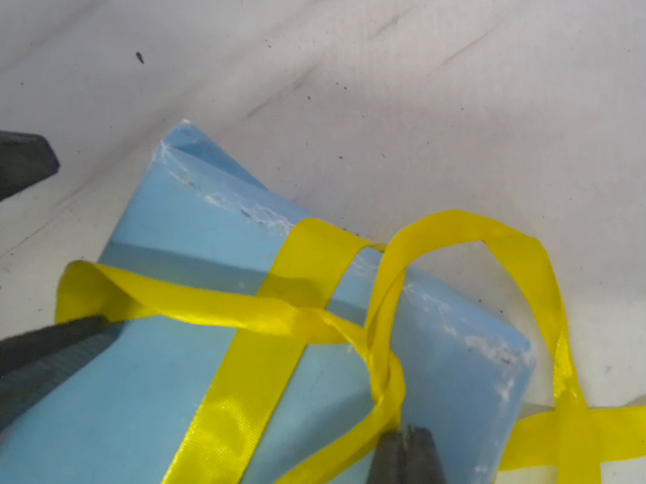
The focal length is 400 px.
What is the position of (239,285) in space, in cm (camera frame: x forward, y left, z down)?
(12.1, 2.2, 1.1)

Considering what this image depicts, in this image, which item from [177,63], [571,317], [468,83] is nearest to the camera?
[571,317]

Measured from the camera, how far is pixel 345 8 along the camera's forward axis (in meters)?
0.211

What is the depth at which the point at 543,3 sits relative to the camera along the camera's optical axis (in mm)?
178

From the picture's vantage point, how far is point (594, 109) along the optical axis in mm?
165

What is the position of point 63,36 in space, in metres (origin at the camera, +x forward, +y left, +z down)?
(0.267, 0.149, -0.114)

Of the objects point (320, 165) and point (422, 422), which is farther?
point (320, 165)

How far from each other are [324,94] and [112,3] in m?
0.145

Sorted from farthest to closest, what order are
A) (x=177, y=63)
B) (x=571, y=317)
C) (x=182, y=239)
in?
(x=177, y=63), (x=571, y=317), (x=182, y=239)

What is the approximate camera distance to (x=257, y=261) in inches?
4.73

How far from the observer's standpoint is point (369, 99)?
0.660 feet

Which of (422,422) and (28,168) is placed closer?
(422,422)

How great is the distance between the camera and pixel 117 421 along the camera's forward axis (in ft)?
0.418

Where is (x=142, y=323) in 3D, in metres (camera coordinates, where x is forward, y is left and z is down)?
(0.128, 0.050, 0.021)

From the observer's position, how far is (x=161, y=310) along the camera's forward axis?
12.4 cm

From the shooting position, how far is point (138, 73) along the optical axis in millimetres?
247

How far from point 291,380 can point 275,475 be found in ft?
0.073

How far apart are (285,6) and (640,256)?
0.213 meters

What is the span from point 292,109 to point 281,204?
0.336 feet

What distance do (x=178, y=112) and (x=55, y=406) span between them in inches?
5.88

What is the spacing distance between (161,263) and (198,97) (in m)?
0.131

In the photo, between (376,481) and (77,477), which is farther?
(77,477)

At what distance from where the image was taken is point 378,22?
0.204 m
